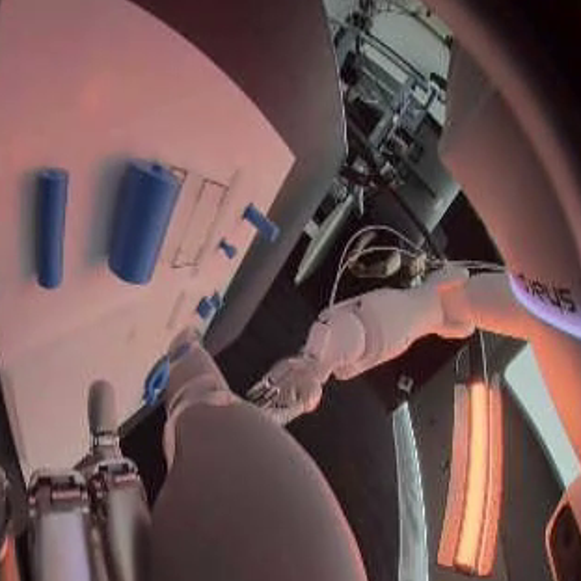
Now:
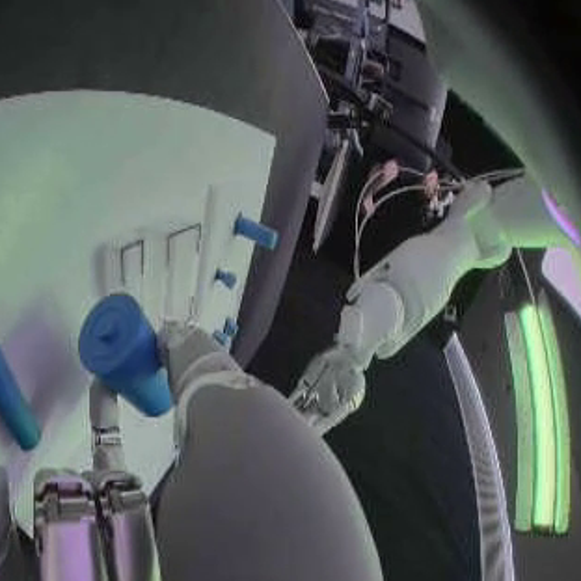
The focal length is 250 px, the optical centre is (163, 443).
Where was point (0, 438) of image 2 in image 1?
[24, 266]
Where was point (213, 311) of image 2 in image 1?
[210, 271]
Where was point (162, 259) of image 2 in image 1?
[194, 195]
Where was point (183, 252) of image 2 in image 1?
[207, 201]
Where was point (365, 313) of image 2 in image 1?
[333, 333]
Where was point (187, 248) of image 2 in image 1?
[210, 200]
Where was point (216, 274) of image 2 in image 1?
[221, 242]
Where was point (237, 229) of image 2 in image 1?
[246, 214]
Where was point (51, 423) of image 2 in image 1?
[64, 284]
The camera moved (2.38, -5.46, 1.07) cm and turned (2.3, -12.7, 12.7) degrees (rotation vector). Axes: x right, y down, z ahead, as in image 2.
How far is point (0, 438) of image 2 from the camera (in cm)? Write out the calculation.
Same point in image 1: (24, 266)
Lens distortion: too large to triangulate
Depth ≈ 11.8 cm
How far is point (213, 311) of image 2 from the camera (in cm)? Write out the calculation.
Same point in image 1: (210, 271)
Lens distortion: too large to triangulate
Depth ≈ 27.1 cm
